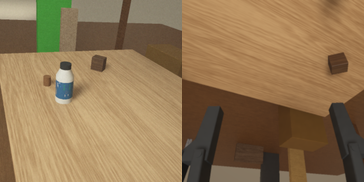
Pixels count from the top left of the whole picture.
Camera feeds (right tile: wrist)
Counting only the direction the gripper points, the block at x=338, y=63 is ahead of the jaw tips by 26.8 centimetres.
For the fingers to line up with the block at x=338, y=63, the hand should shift 17.8 centimetres to the right.
